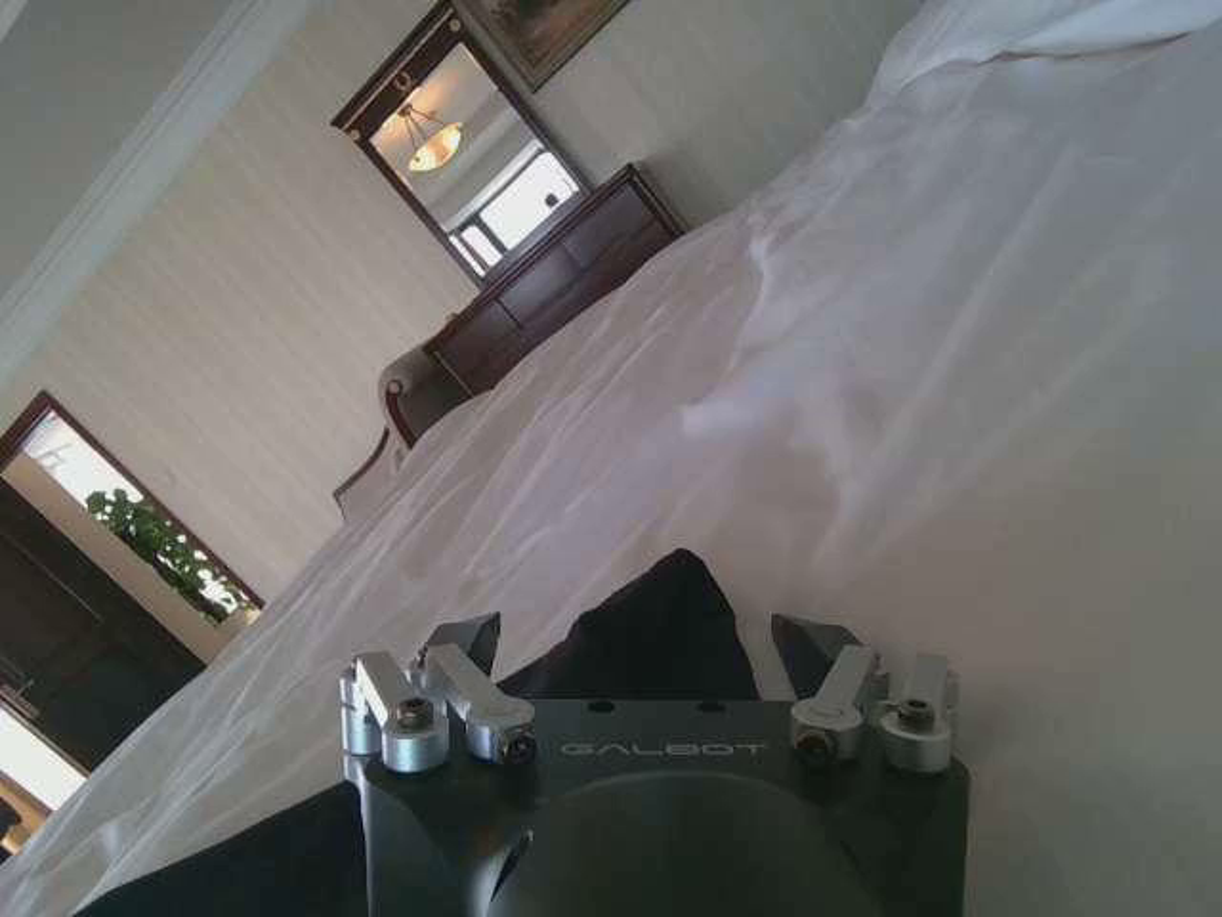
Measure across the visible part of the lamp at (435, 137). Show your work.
Physical size ≈ 22.5 cm
Edge pixels: (411, 137), (461, 137)
Apparent size = 461 - 411 = 50 px
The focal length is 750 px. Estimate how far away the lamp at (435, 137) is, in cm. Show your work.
Distance from the camera = focal length × physical size / apparent size = 750 × 22.5 / 50 = 337.5 cm
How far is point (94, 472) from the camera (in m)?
4.333
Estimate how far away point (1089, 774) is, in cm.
11.5
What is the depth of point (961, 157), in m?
0.410
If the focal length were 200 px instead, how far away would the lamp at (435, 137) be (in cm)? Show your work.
Distance from the camera = focal length × physical size / apparent size = 200 × 22.5 / 50 = 90.0 cm
